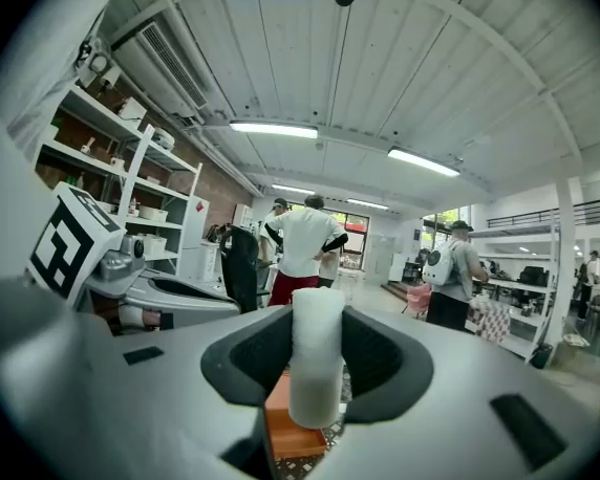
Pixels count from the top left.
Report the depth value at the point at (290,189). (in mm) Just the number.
4334
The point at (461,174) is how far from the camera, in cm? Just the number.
176.9
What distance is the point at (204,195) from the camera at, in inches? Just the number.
127.1
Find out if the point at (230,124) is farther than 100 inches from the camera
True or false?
False
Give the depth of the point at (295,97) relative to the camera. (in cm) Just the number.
158.2
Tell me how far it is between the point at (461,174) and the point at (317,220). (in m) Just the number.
2.743
